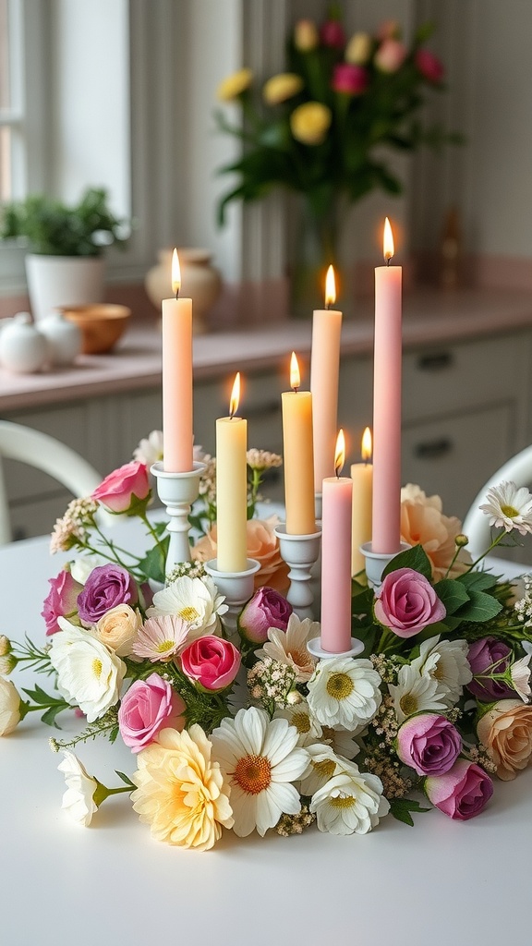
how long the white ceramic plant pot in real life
Roughly 0.13 m.

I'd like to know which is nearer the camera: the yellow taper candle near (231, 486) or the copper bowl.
The yellow taper candle is in front.

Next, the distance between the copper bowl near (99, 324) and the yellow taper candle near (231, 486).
Roughly 1.46 m in a straight line.

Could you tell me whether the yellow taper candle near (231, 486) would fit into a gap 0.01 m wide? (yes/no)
no

